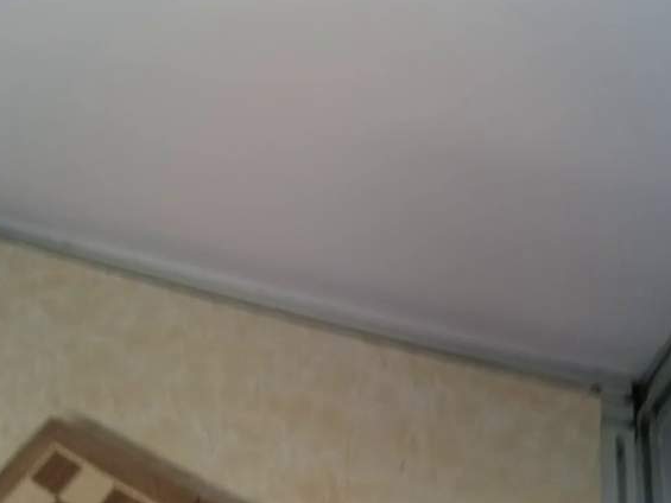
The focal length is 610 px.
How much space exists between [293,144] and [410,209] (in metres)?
0.113

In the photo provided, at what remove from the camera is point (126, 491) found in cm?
40.3

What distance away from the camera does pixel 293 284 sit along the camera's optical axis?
608 mm

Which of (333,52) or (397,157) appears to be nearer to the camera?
(333,52)

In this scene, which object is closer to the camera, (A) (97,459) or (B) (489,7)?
(B) (489,7)

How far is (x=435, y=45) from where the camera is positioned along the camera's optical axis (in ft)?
1.374

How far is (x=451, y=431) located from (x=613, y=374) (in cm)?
19.0

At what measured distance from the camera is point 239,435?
1.551 ft

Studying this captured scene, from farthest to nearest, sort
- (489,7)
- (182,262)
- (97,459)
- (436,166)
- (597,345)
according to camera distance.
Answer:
(182,262) > (597,345) > (436,166) > (97,459) > (489,7)

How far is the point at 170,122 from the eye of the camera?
1.735ft

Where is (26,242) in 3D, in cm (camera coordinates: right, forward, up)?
(-35.6, 65.4, 1.1)

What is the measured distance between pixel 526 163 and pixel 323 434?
0.884 ft

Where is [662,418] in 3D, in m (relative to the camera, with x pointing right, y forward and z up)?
(0.310, 0.520, -0.158)

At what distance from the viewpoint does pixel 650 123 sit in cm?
40.3

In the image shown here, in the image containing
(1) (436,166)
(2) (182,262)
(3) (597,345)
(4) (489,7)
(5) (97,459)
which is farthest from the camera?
(2) (182,262)

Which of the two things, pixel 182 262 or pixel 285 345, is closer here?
pixel 285 345

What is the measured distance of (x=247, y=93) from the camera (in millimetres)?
487

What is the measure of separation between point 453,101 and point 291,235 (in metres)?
0.206

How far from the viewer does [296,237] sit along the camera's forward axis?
569 mm

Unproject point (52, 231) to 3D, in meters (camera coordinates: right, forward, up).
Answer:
(-0.328, 0.667, 0.023)

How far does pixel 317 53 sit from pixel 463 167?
0.474 feet

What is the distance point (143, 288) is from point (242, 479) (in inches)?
9.35

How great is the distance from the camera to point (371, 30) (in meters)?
0.426
